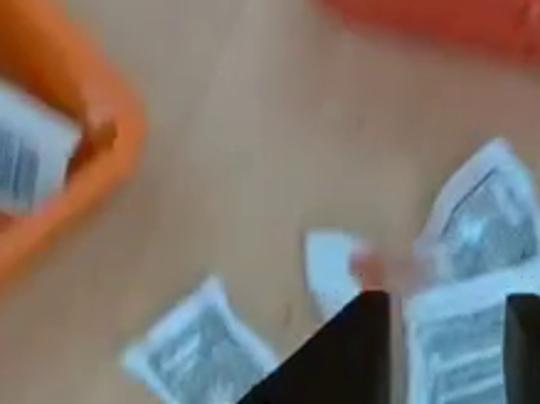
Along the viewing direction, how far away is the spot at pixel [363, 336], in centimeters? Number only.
9.1
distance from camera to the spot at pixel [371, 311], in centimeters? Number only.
10.2
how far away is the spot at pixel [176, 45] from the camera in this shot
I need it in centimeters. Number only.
19.5
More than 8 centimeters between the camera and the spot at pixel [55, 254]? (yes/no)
yes
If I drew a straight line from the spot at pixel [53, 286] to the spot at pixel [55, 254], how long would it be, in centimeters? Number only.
0.7
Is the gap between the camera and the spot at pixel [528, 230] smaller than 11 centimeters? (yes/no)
no
